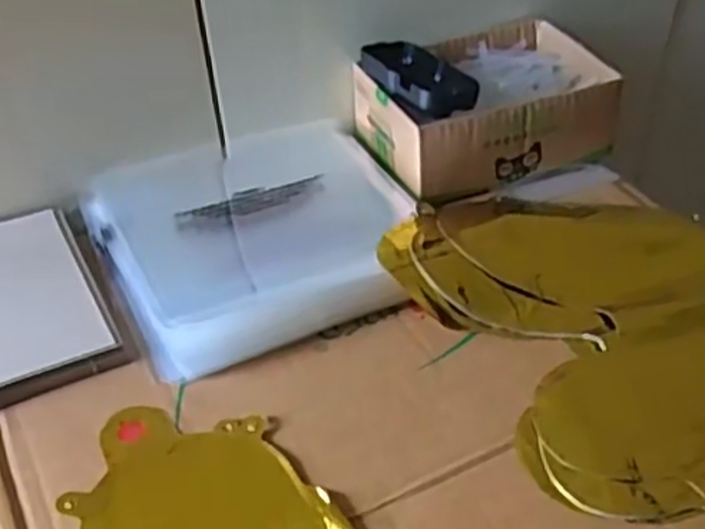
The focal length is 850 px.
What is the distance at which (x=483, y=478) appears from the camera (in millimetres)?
478

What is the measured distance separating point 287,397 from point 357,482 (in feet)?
0.27

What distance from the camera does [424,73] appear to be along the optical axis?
2.358ft

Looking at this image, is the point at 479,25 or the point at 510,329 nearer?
the point at 510,329

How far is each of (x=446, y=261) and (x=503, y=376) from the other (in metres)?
0.09

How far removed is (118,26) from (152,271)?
0.26 metres

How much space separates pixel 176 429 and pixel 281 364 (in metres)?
0.08

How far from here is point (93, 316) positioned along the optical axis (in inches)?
22.63

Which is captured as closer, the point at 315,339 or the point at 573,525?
the point at 573,525

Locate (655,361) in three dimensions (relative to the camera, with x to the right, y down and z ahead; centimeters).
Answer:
(19.6, 6.3, 53.9)

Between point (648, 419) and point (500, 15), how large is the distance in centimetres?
40.9

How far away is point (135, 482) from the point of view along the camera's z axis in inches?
18.95

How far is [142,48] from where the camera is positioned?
758 mm

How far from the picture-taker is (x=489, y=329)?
562mm

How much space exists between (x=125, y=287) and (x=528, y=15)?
426 mm

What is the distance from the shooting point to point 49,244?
63.5 cm

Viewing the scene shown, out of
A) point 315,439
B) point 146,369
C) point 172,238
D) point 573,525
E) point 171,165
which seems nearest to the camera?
point 573,525

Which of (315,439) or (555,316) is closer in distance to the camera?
(315,439)

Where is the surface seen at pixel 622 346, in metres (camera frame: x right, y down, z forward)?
(0.178, 0.054, 0.551)

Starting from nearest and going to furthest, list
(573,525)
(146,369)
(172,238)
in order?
(573,525) < (146,369) < (172,238)

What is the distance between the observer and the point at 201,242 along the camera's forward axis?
24.64 inches

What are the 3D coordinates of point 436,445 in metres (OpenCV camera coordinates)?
(0.050, 0.107, 0.496)

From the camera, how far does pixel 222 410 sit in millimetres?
527
